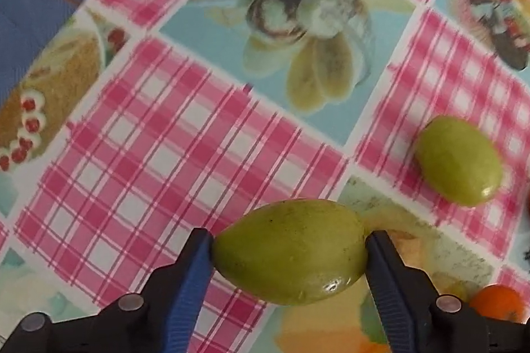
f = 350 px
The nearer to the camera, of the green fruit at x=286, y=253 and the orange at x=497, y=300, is the green fruit.
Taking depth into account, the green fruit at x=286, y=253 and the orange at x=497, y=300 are thirteen centimetres apart.
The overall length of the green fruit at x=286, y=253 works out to five centimetres.
